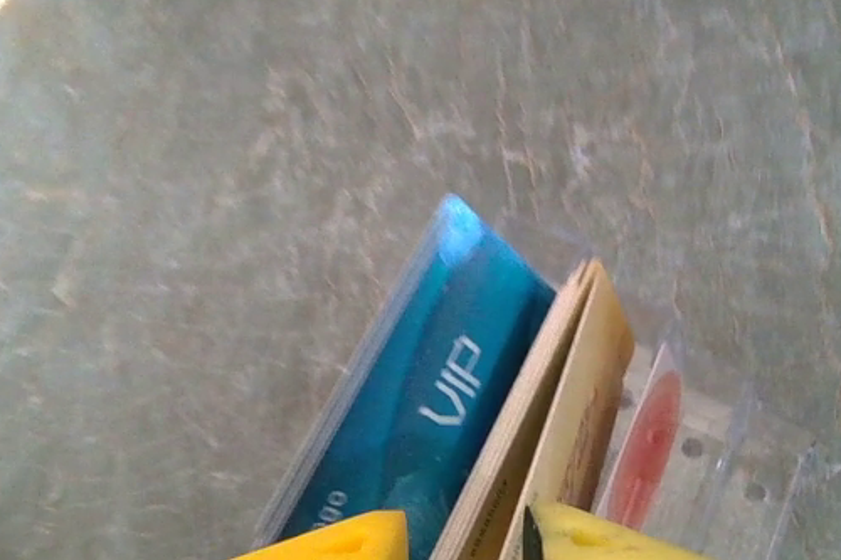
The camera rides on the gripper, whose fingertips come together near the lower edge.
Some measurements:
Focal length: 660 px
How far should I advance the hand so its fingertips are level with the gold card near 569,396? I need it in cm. 5.6 cm
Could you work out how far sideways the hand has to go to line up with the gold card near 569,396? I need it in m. 0.025 m right
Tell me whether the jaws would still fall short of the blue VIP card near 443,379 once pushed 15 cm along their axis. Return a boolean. False
